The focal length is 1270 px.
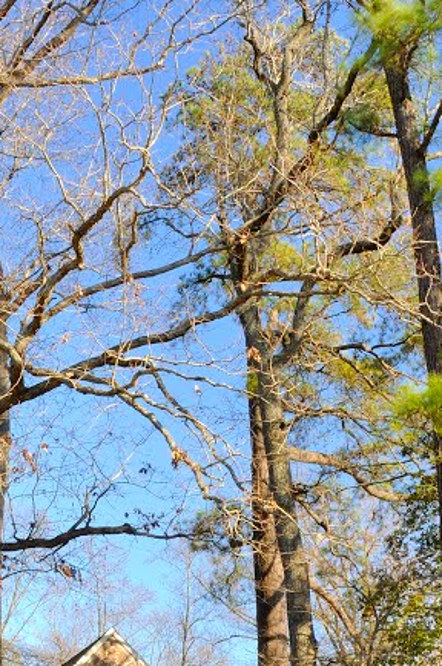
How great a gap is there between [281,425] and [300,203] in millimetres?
5514

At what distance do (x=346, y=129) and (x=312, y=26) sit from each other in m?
1.36

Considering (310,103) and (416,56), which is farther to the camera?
(310,103)

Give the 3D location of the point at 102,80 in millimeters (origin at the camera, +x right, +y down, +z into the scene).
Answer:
(-1269, -2676, 13567)

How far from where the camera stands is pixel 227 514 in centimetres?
1389

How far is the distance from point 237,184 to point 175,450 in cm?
309

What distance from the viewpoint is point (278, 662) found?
739 inches

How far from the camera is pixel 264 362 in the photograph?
1776cm

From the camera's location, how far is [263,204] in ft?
46.6

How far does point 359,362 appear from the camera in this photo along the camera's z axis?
17.7m

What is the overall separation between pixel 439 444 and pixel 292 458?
19.3ft

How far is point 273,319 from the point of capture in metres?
19.9

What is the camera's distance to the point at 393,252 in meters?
15.1

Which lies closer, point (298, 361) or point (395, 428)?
point (395, 428)

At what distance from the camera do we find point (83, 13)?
53.1 feet

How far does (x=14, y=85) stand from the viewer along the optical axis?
15868 millimetres

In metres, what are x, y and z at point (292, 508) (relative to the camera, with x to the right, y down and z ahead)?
(1.06, 2.63, 19.01)

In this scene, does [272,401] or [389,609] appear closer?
[272,401]

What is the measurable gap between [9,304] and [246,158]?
11.6 feet

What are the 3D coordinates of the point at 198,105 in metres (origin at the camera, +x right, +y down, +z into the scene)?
(-0.29, -2.82, 15.96)

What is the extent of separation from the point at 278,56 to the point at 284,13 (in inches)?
19.9
